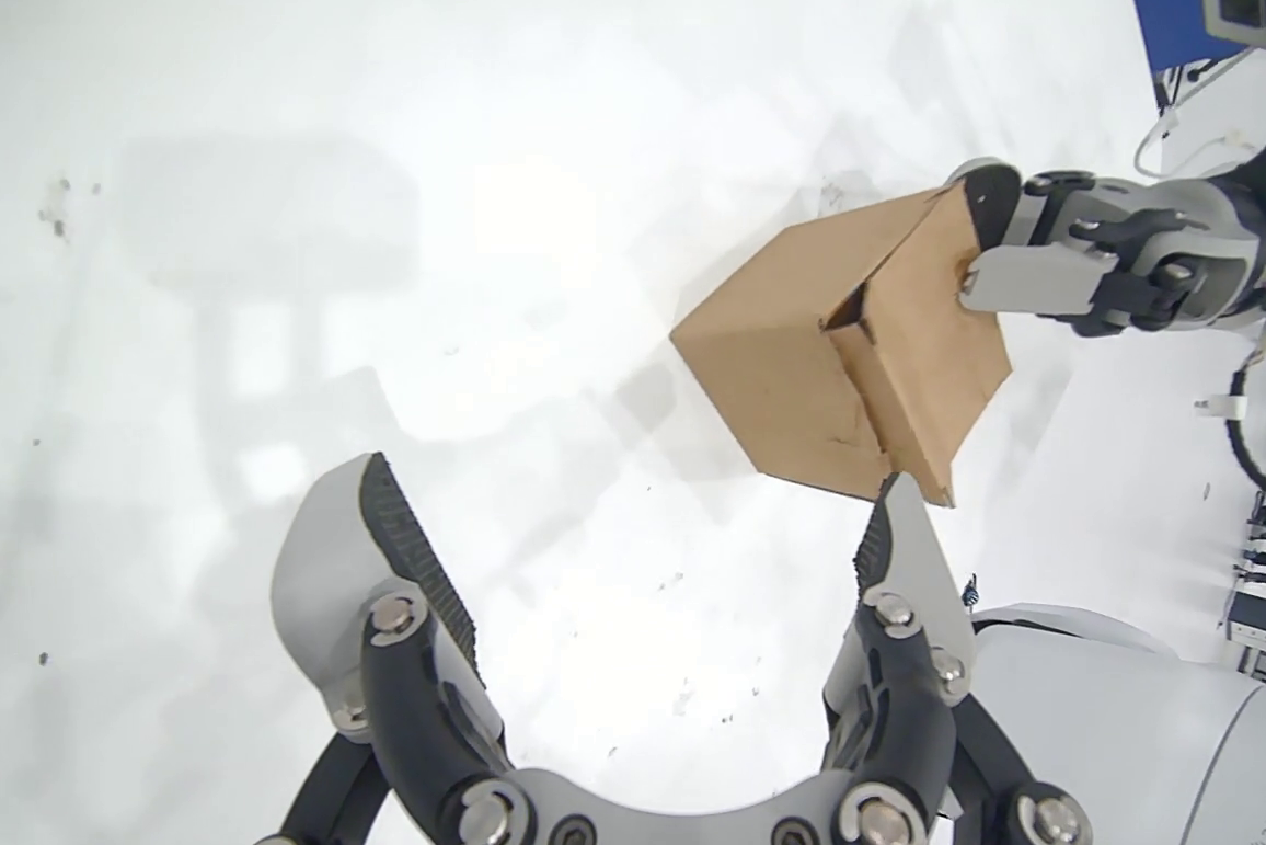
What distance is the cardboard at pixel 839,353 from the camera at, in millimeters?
I'd estimate 160 millimeters.
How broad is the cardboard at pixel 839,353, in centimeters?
Around 12.8 centimeters, I'd say.
